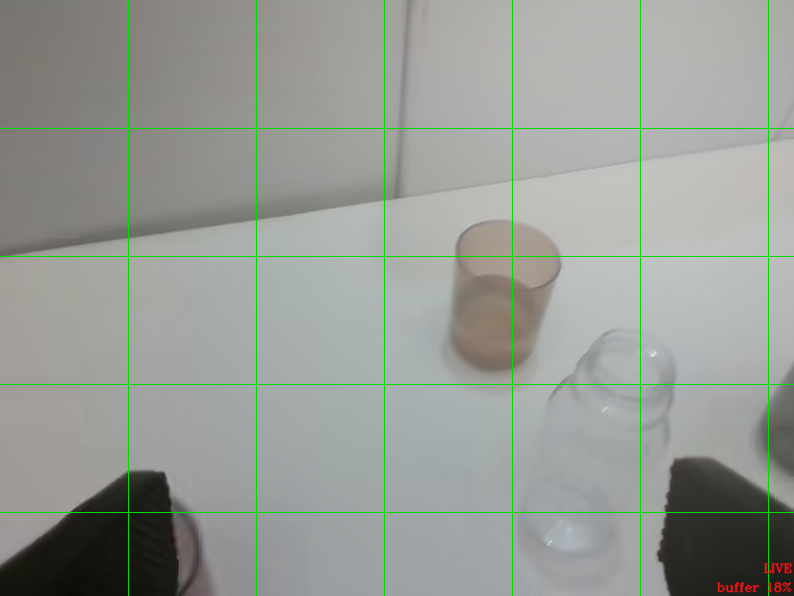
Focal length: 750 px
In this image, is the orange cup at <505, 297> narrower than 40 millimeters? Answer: Nope.
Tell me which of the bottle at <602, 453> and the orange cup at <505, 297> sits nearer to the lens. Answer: The bottle is nearer.
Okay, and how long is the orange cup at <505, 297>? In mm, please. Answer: Around 100 millimeters long.
